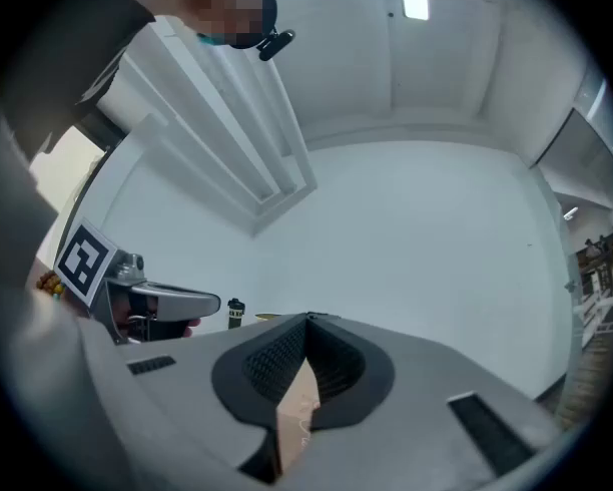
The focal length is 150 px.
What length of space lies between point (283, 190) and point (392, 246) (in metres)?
0.96

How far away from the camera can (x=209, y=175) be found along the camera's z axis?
838mm

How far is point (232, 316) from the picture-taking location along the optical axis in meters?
0.81

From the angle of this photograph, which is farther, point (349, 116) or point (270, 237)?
point (349, 116)

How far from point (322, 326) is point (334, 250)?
0.93 metres

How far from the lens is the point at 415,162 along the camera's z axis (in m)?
0.99

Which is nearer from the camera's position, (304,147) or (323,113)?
(304,147)

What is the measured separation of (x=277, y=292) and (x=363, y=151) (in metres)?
1.39

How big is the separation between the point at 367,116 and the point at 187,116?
6.440 feet

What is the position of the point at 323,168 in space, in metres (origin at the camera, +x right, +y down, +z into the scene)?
(0.150, -0.689, 1.259)

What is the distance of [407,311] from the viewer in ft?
2.44

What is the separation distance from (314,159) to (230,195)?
84.8cm

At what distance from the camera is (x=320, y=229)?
107.8cm

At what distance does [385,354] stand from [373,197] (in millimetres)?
1144

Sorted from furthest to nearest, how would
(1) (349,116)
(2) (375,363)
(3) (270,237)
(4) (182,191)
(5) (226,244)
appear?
(1) (349,116) > (3) (270,237) > (5) (226,244) > (4) (182,191) > (2) (375,363)

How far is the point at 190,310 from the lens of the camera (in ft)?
0.45

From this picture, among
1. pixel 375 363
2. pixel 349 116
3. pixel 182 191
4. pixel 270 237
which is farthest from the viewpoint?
pixel 349 116

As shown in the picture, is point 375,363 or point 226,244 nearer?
point 375,363

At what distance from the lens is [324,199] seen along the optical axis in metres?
1.15

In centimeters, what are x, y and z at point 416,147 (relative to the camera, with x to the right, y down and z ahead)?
(99.0, -86.5, 102.5)

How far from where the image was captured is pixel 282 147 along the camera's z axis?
1473mm

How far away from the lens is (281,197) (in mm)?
1297

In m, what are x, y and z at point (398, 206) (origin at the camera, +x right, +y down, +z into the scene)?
(0.642, -0.264, 0.941)
